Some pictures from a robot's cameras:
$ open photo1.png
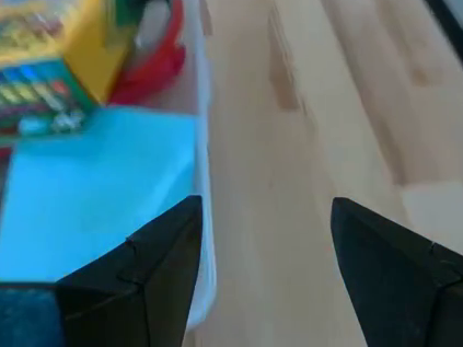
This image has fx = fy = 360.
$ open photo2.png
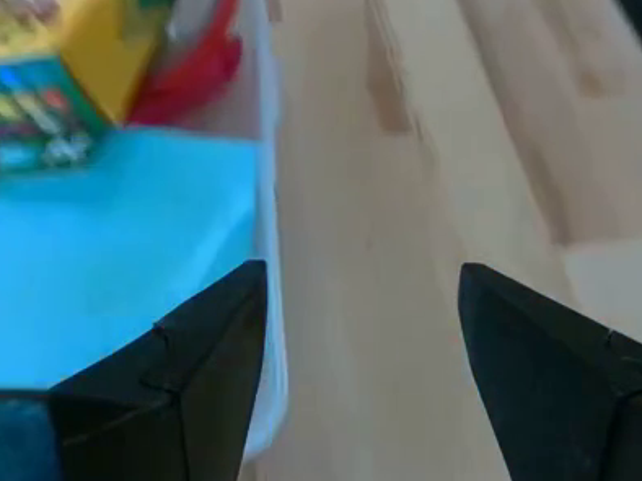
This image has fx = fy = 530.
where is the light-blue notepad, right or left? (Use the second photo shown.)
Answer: left
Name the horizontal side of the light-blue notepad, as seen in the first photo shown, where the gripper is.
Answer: right
